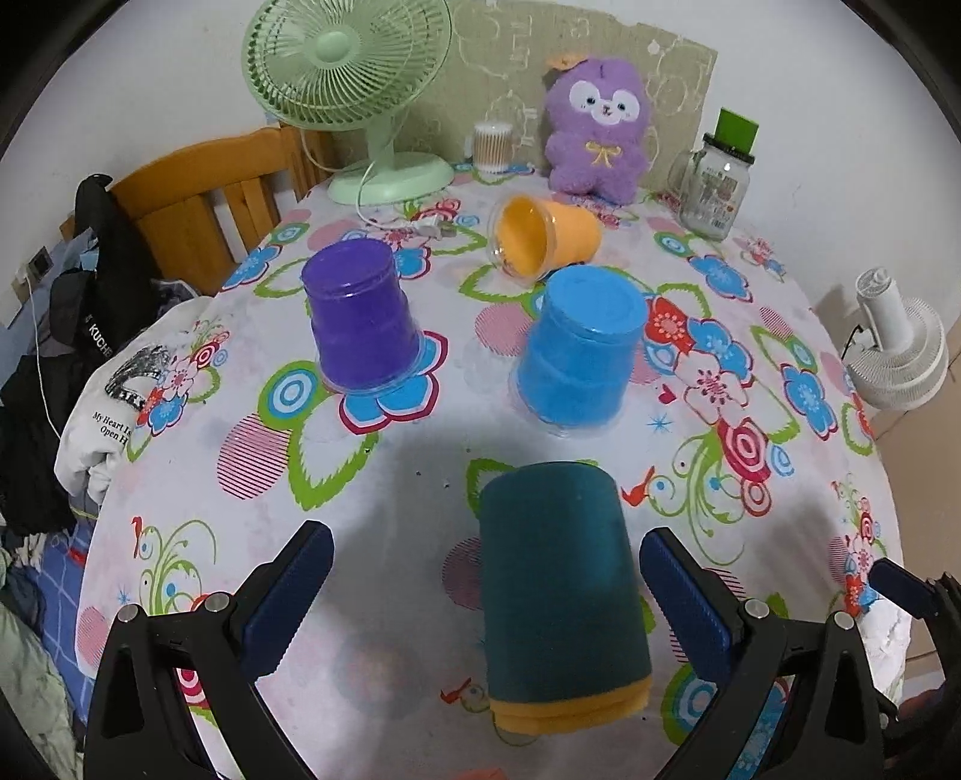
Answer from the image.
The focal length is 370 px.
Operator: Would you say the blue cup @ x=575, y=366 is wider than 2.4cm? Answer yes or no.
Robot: Yes
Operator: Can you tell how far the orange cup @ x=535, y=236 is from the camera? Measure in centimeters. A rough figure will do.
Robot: Around 29cm
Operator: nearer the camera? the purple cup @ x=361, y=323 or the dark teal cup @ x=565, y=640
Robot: The dark teal cup
